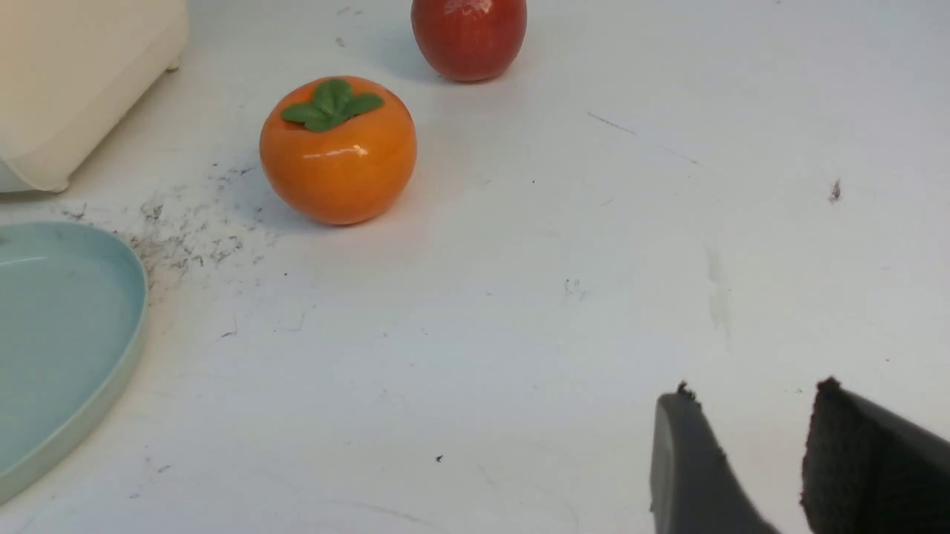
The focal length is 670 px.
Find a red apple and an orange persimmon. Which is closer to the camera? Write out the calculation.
Red apple: at (470, 30), depth ~ 44.6 cm
Orange persimmon: at (338, 134), depth ~ 33.7 cm
Compare the depths: 33.7 < 44.6
Answer: orange persimmon
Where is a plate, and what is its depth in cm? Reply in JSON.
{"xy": [74, 286], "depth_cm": 35.1}
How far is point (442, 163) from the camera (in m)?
0.414
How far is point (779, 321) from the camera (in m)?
0.295
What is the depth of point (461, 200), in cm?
38.4
